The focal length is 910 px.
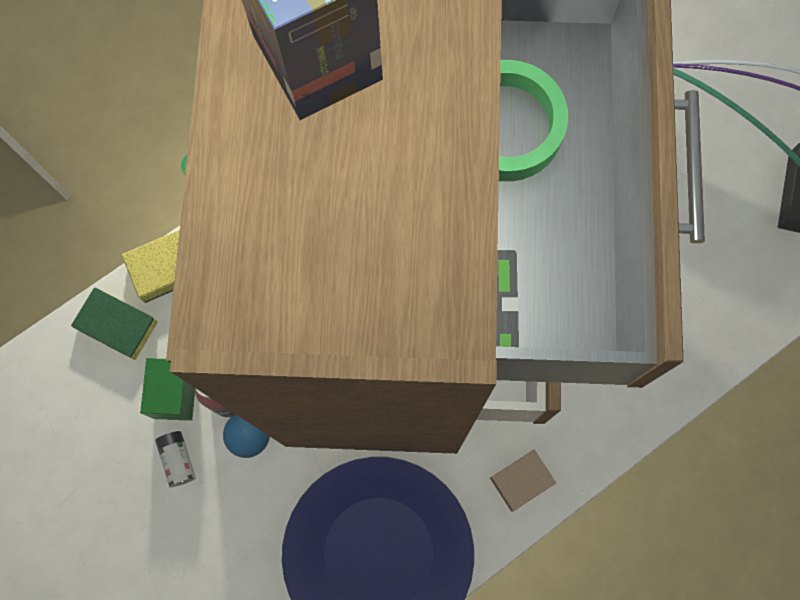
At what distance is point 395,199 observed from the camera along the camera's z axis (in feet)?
2.046

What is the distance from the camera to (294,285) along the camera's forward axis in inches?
24.01

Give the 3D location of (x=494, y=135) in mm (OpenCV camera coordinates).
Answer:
(66, -114, 634)

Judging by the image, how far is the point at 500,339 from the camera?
732mm

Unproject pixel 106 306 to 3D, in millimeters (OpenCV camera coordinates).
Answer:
(-371, 8, 1157)

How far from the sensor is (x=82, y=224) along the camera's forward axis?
198.0 centimetres

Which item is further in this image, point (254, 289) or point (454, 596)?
point (454, 596)

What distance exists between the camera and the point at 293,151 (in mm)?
633

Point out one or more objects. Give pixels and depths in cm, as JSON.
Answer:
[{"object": "plate", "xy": [378, 536], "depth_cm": 110.3}, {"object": "ball", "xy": [243, 438], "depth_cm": 108.2}]

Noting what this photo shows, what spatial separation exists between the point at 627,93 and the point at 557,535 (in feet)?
4.132

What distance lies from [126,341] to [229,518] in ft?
0.837

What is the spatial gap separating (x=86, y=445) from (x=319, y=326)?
0.654m

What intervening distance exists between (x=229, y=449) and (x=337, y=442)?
0.143 m

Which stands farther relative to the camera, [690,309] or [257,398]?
[690,309]

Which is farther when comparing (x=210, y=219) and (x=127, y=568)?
(x=127, y=568)

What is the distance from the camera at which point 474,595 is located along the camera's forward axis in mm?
1781

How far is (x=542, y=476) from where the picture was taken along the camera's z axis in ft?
3.587

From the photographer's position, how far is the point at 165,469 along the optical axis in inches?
43.42
